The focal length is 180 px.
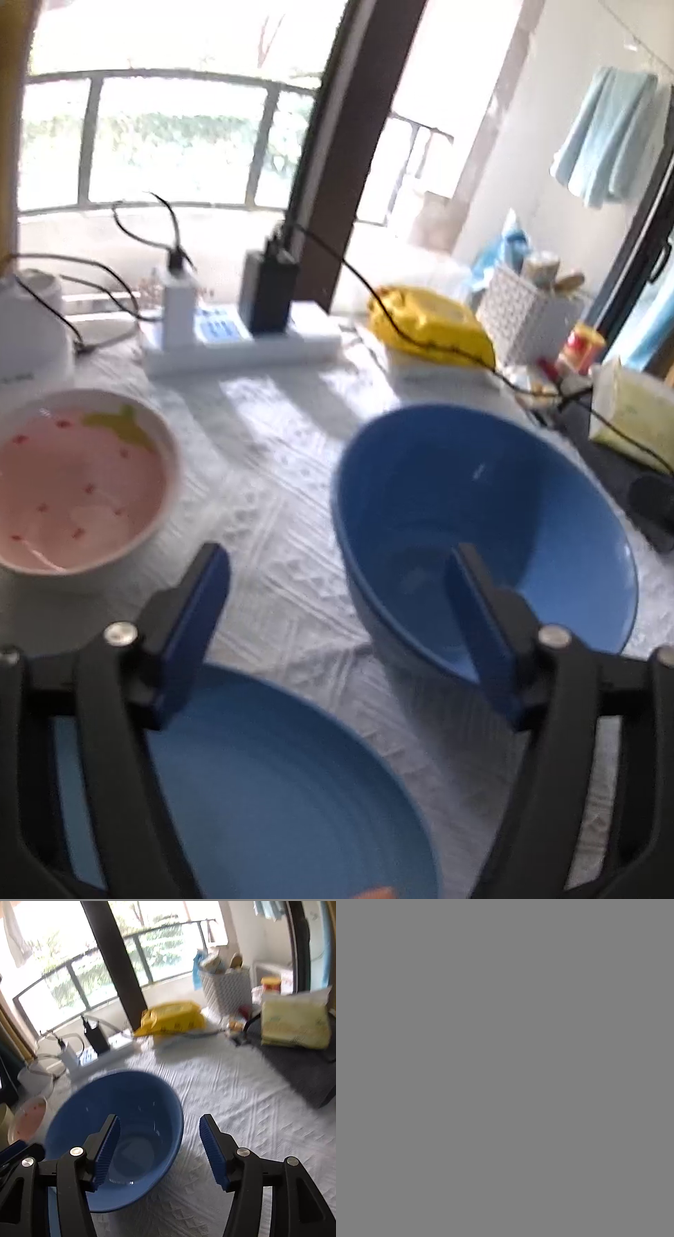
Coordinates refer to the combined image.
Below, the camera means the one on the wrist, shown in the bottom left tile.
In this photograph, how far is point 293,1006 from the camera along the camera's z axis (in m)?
0.201

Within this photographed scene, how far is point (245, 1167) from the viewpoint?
0.206 feet

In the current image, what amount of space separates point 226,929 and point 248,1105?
209.9 centimetres

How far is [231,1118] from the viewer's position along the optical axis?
215 millimetres

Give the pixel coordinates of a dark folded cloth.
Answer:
[313,1067]

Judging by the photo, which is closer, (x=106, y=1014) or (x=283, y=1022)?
(x=283, y=1022)

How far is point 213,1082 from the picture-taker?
269mm

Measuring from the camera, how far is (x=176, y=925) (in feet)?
4.766

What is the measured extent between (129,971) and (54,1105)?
398 mm

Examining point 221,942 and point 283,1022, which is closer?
point 283,1022

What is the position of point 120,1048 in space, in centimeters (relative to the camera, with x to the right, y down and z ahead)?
(-10.6, -4.6, 38.9)

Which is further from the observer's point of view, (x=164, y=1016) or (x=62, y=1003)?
(x=62, y=1003)

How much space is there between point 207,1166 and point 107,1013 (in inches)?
74.32

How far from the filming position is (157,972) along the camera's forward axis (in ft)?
5.737

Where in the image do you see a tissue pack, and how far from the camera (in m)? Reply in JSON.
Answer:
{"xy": [294, 1021], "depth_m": 0.203}

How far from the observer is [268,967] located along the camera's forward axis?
1.509 meters

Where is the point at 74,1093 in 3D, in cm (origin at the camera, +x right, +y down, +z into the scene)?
(-12.3, 3.3, 20.7)

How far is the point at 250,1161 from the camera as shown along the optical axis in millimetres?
66

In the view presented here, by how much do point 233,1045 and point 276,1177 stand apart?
0.283 metres
